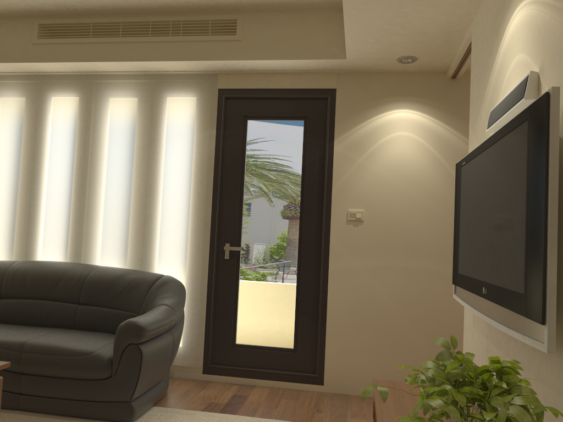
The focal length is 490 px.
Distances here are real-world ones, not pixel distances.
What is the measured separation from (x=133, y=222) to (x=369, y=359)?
7.45 ft

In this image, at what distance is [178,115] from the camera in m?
4.21

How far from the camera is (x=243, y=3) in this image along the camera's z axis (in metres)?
3.75

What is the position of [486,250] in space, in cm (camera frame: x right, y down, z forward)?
(85, 17, 202)

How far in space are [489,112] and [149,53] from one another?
2.71 m

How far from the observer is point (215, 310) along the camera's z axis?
161 inches

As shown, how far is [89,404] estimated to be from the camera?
10.2 ft

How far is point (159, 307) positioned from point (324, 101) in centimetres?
210

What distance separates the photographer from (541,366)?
1.68 metres

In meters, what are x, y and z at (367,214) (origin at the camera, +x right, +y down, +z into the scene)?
(0.69, 0.03, 3.93)

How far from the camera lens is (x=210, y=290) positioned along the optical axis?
13.4 feet

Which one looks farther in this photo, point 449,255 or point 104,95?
point 104,95

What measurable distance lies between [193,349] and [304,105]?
2.24 meters

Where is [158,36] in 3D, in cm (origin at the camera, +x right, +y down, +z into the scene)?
(-106, -151, 421)

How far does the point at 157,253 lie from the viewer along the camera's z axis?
13.7 feet

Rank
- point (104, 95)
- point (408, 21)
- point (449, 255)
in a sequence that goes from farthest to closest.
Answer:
point (104, 95) → point (449, 255) → point (408, 21)

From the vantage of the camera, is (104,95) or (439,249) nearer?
(439,249)

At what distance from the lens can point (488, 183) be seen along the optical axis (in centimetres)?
203

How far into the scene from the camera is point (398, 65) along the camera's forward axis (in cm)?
381

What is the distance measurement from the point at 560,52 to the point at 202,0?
2.82m

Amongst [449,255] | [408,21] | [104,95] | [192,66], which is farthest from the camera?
[104,95]

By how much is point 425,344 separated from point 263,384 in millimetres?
1339

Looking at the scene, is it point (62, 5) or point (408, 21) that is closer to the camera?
point (408, 21)
